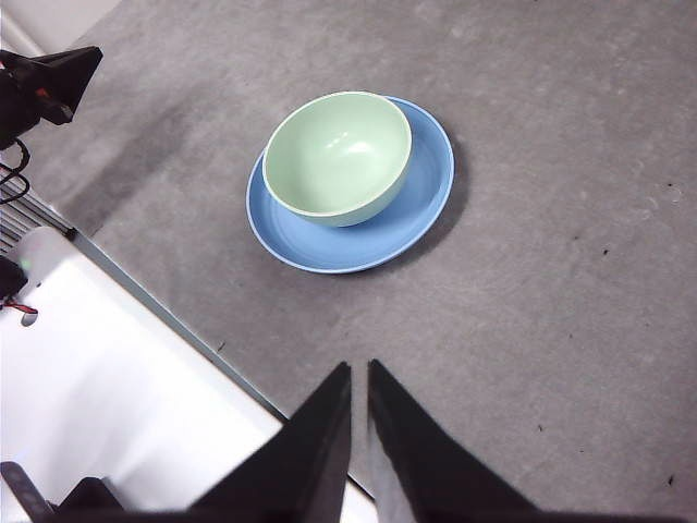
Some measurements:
Operator: Work out how far pixel (x=132, y=397) is from the camera's viewpoint.
Robot: Pixel (x=132, y=397) lies at roughly 42.6 cm from the camera.
Operator: Seen from the camera, which is farther off, pixel (x=317, y=88) or pixel (x=219, y=16)?
Robot: Looking at pixel (x=317, y=88) and pixel (x=219, y=16), the one further back is pixel (x=219, y=16).
Operator: Estimate the camera's range to pixel (x=391, y=474).
Robot: The z-distance from the camera to pixel (x=391, y=474) is 8.7 cm.
Operator: Can you tell how far pixel (x=270, y=393) is from the camera?
Robot: Looking through the camera, pixel (x=270, y=393) is about 40.0 cm away.
Operator: I want to know how far pixel (x=25, y=491) is from the camera.
Robot: From where the picture was taken, pixel (x=25, y=491) is about 34.5 cm away.
Operator: If I'm looking through this camera, how far away is pixel (x=553, y=303)?
Robot: From the lens, pixel (x=553, y=303) is about 37.8 cm away.
